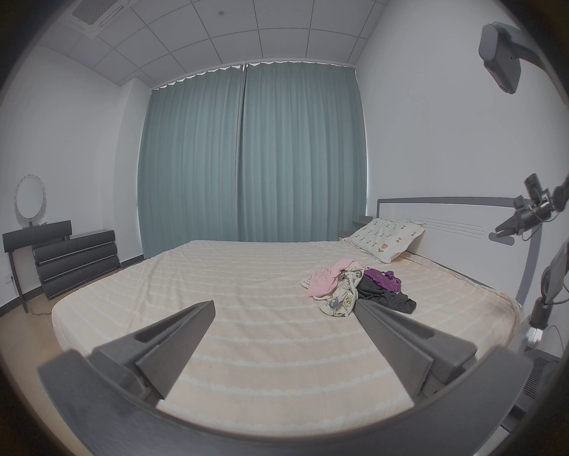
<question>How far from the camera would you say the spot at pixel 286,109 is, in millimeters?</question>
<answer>1677mm.</answer>
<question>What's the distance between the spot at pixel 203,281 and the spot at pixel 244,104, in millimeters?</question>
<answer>2132mm.</answer>
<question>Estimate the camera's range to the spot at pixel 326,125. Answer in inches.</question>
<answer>67in.</answer>
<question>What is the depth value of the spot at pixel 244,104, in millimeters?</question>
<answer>1659mm.</answer>
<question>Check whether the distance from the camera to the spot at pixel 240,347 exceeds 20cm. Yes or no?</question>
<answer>Yes.</answer>
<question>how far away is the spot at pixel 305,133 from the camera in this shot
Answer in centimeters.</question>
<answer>172cm.</answer>
